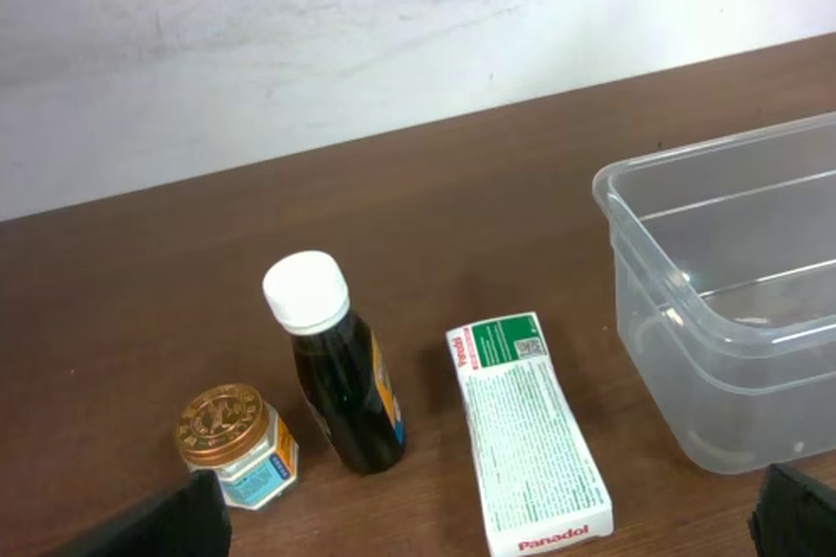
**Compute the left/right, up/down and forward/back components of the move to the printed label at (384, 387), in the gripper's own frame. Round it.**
Left by 5 cm, then down by 7 cm, then forward by 14 cm.

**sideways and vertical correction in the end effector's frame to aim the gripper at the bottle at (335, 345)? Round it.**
Left by 6 cm, then down by 4 cm.

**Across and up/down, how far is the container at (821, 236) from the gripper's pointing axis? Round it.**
Right by 19 cm, then down by 3 cm.

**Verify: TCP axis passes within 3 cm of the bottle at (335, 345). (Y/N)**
N.

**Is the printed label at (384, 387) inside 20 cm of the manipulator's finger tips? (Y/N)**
Y.

